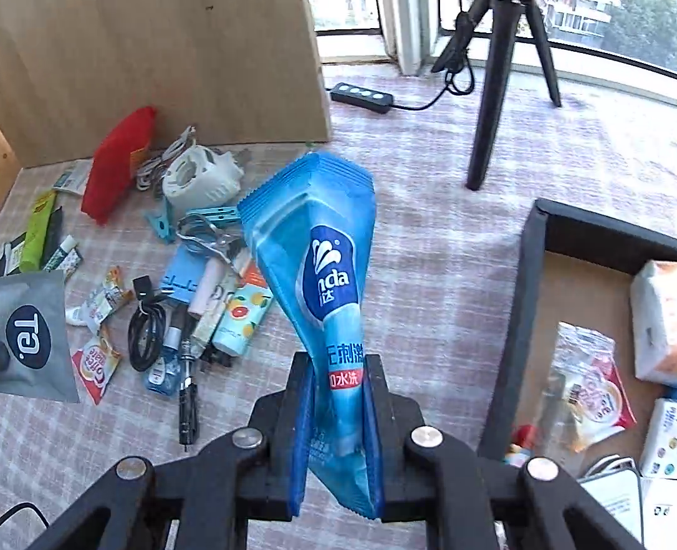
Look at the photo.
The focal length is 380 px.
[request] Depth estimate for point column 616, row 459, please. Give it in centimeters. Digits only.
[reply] 18.9
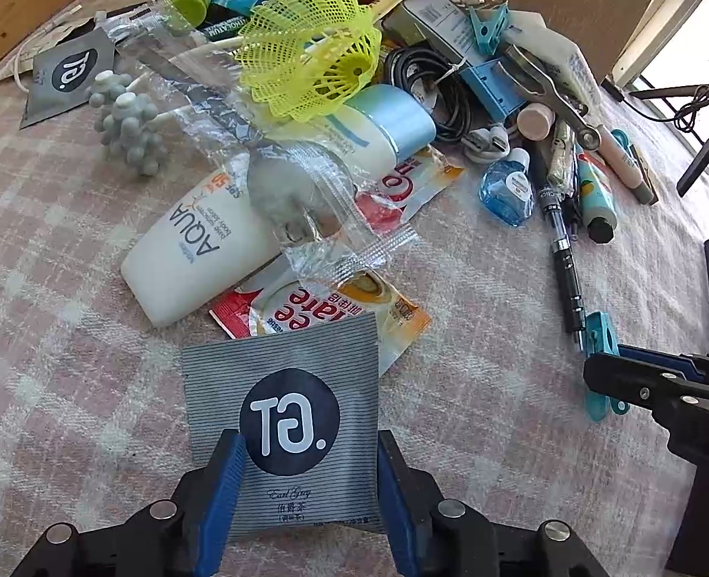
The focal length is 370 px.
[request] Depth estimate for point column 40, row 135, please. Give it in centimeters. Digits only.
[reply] 15.0
